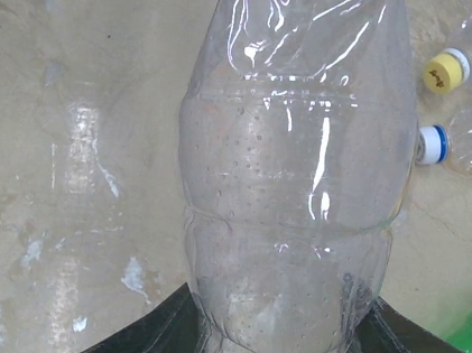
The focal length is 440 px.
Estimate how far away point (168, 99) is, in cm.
33.3
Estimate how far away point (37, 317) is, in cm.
29.4
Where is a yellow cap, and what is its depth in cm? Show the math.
Position in the image: (443, 76)
Opposite edges: (426, 85), (460, 62)
Apparent span = √((460 - 426)² + (85 - 62)²) = 41 px
True span ≈ 3.1 cm
Depth = focal length × true span / apparent span = 440 × 3.1 / 41 = 33.3 cm
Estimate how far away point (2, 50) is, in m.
0.312
